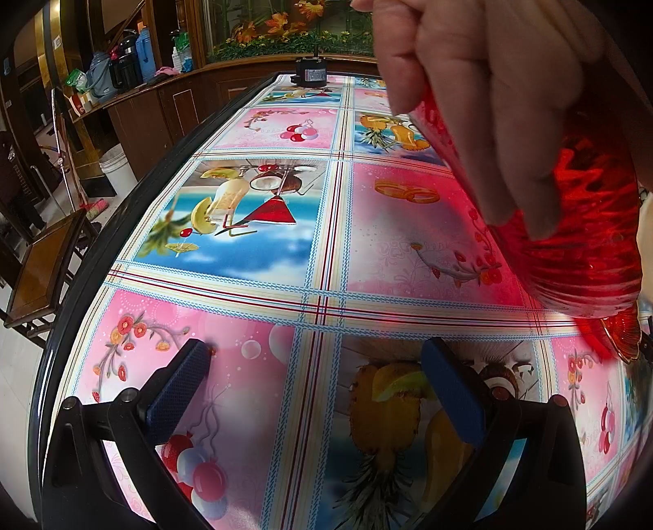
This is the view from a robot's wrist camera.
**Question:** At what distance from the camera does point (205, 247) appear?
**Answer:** About 15.1 cm.

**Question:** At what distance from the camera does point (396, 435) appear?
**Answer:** About 8.9 cm.

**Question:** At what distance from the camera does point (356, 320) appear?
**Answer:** About 12.3 cm.

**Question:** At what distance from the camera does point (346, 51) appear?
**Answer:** About 85.7 cm.

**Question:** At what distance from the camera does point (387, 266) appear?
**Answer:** About 14.3 cm.

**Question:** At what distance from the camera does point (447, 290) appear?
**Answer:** About 13.3 cm.

